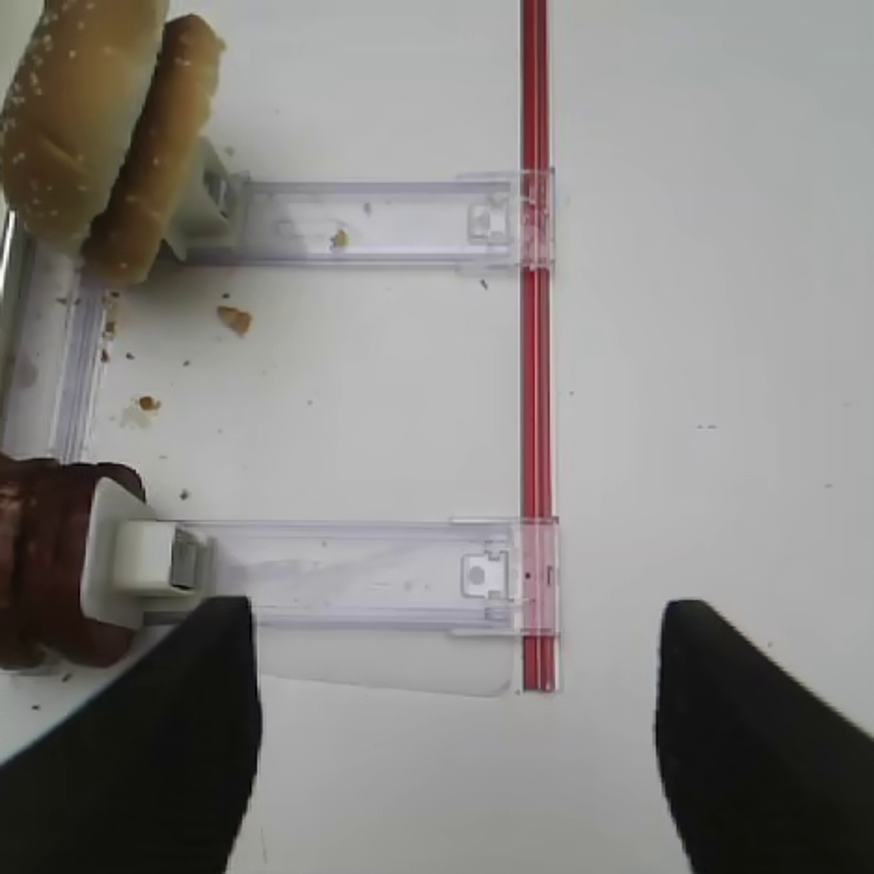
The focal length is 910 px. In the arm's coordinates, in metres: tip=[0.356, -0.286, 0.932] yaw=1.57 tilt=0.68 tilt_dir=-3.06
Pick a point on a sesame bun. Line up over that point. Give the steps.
Sesame bun: at (84, 75)
Where the gripper would land: (491, 689)
Offset right in the image: about -0.104 m
Offset up in the image: about 0.154 m
Image right, in the arm's axes = (cos(yaw), sin(yaw)) = (cos(1.57), sin(1.57)) = (0.001, 1.000)
Image up, in the arm's axes = (-sin(yaw), cos(yaw)) = (-1.000, 0.001)
Move = offset right * image right + offset up * image up = -0.104 * (0.001, 1.000) + 0.154 * (-1.000, 0.001) = (-0.154, -0.104) m
New position = tip + move = (0.356, -0.286) + (-0.154, -0.104) = (0.202, -0.390) m
Length of the move = sqrt((-0.154)^2 + (-0.104)^2) = 0.186 m
Already lined up (within 0.02 m)? 0.186 >= 0.02, so no
